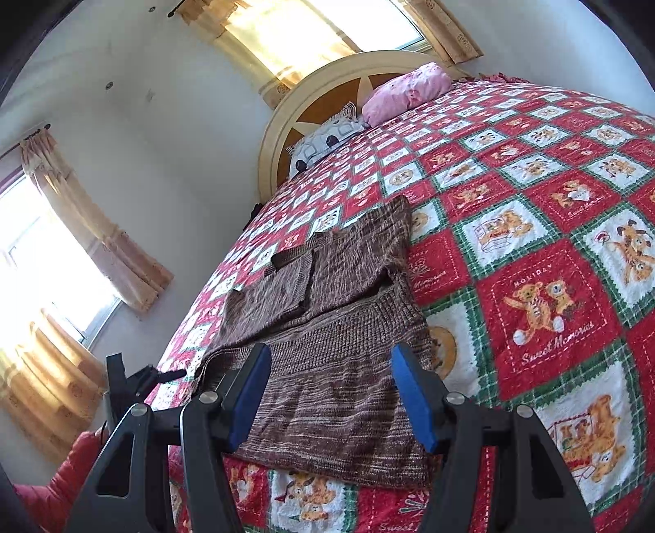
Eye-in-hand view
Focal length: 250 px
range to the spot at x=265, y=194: 1.95m.
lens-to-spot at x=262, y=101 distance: 1.49m.
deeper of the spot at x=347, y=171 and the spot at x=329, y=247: The spot at x=347, y=171.
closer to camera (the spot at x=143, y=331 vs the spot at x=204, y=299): The spot at x=204, y=299.
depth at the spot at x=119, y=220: 1.30m.
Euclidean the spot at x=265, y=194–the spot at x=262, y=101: 0.78m.
